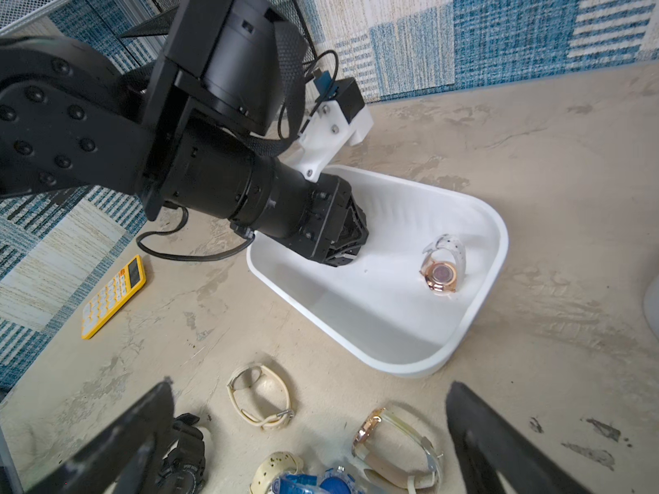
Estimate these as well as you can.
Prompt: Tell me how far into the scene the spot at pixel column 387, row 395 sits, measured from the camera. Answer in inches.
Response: 10.0 inches

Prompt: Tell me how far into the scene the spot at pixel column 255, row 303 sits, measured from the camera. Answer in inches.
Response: 14.5 inches

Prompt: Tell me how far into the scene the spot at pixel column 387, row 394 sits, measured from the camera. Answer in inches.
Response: 10.0 inches

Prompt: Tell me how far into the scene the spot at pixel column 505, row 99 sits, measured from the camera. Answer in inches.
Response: 16.1 inches

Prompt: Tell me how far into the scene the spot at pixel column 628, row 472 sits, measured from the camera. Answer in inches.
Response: 7.4 inches

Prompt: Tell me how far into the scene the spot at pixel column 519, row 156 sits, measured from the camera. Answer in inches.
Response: 13.7 inches

